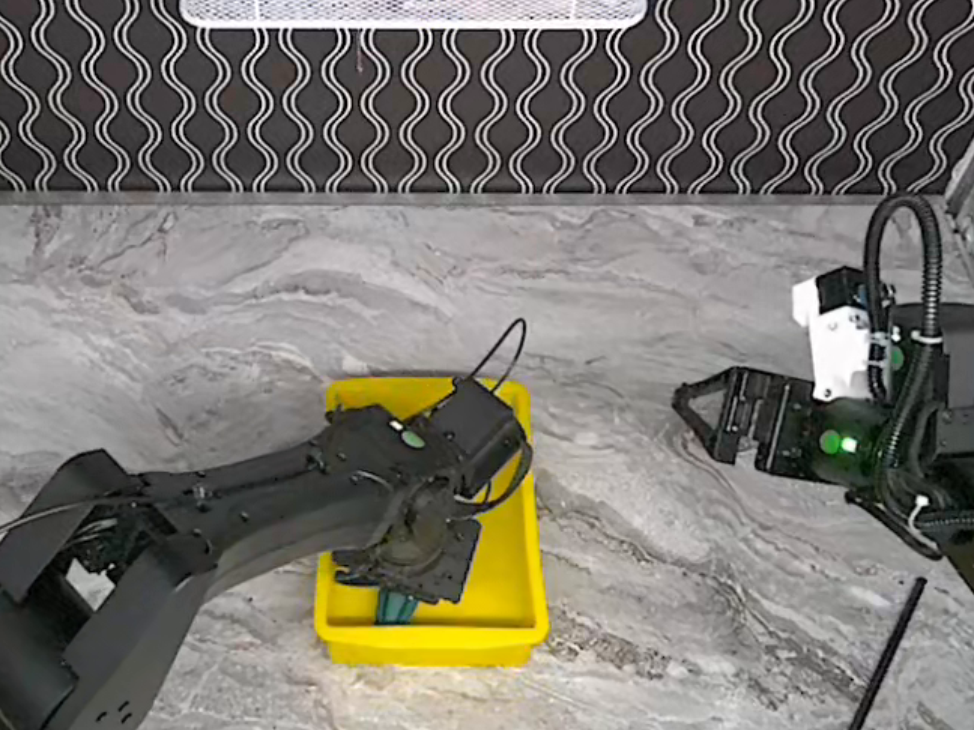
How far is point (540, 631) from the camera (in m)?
0.847
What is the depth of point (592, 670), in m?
0.904
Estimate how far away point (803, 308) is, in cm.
78.3
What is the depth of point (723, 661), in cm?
91.1
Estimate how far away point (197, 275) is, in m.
1.164
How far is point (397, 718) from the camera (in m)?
0.881
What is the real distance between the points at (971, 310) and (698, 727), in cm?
40.1
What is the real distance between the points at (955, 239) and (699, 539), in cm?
50.4
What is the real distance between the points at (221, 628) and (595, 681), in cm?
30.7
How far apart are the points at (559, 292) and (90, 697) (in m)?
0.754
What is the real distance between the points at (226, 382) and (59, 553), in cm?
56.1
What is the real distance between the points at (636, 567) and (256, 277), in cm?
47.6
